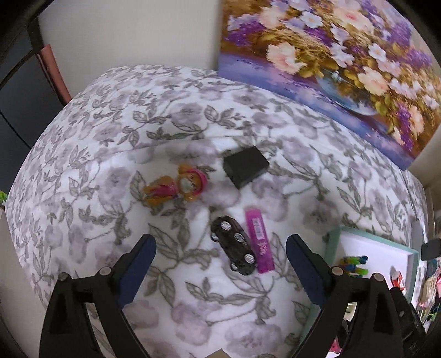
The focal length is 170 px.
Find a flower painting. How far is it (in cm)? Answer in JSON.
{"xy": [331, 71], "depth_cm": 22.8}
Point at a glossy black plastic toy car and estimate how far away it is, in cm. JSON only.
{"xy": [234, 252], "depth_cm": 17.0}
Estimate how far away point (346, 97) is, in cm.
25.0
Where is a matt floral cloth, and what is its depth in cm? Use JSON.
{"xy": [116, 132], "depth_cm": 27.8}
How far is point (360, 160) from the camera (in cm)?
25.8
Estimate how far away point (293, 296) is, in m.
0.169
